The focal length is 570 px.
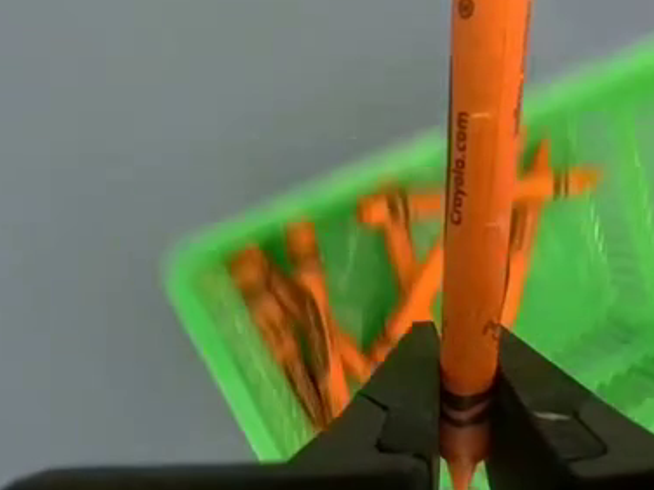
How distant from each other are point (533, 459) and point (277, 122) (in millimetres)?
133

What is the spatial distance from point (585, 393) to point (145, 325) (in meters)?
0.139

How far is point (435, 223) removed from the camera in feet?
0.605

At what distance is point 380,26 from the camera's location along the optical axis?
0.587 feet

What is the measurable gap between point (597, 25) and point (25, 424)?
22.9cm

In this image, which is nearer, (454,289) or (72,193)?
(454,289)

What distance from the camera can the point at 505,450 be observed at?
80mm

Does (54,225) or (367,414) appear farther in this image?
(54,225)

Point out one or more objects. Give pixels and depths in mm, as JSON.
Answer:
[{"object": "orange crayon", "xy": [473, 153], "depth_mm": 66}, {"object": "green tray", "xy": [647, 275], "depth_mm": 191}]

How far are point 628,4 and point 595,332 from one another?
12.7 centimetres

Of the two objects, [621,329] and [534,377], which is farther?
[621,329]

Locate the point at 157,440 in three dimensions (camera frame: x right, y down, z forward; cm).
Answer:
(-5.2, 6.1, 18.4)

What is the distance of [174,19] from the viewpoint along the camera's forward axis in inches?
6.53

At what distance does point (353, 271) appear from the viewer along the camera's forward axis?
0.608 ft

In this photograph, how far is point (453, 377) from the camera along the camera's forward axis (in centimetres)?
7.8

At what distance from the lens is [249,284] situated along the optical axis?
0.559 ft

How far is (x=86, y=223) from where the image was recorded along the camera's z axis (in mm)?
169

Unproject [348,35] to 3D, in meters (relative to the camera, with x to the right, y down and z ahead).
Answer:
(0.007, -0.065, 0.177)
